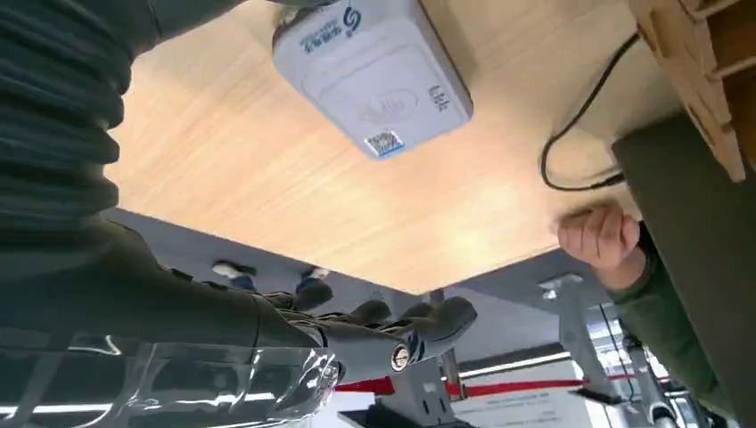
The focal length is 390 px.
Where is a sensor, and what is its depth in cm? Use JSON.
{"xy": [374, 75], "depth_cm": 22.7}
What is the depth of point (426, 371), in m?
1.460
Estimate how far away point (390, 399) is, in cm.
139.7
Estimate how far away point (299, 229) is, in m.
0.447
